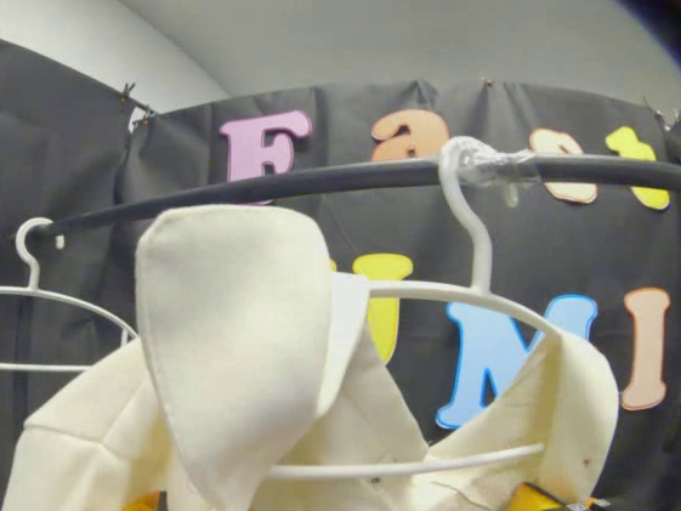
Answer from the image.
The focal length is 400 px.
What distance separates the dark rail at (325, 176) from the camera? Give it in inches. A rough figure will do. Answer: 10 in
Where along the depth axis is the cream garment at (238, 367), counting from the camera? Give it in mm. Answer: 93 mm
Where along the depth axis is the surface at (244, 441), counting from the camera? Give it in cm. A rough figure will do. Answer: 9 cm
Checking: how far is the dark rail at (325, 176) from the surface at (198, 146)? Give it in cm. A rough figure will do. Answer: 103 cm
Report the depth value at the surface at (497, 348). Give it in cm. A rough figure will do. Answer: 76 cm
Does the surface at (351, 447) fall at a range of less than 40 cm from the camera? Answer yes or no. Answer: yes
